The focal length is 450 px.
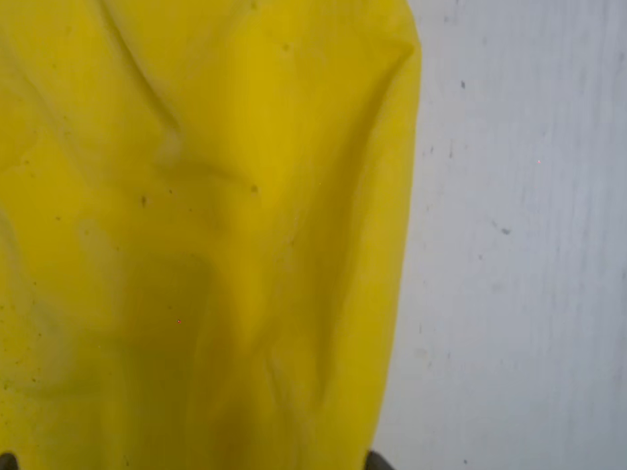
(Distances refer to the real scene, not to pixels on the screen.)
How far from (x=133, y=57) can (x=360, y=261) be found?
117mm

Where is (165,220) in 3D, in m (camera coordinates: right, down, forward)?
(-0.063, -0.005, 0.184)

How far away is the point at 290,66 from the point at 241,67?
1.8cm

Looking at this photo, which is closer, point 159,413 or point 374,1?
point 374,1

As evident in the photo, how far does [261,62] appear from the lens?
0.167m

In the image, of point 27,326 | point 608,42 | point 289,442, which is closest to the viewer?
point 608,42

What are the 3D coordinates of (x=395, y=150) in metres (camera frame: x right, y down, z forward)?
(0.026, -0.028, 0.169)

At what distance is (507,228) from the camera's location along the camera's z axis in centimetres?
17.4

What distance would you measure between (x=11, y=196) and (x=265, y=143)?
0.435 ft

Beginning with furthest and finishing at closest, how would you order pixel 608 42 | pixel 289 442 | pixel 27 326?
pixel 27 326
pixel 289 442
pixel 608 42

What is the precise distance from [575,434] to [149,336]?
0.510 ft

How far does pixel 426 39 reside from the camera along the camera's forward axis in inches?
6.62

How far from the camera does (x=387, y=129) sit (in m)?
0.167

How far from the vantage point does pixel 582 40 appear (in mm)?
164

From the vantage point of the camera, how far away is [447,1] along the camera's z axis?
6.53 inches

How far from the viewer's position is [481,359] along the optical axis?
181 mm

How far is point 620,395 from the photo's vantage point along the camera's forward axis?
6.97 inches

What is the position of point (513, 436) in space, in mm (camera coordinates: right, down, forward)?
(64, 64, 183)

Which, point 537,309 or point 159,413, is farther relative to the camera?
point 159,413

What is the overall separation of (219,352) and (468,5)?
14.7cm

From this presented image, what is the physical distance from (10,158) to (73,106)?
0.046 metres

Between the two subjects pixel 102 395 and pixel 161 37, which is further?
pixel 102 395

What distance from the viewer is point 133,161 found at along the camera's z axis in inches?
7.14
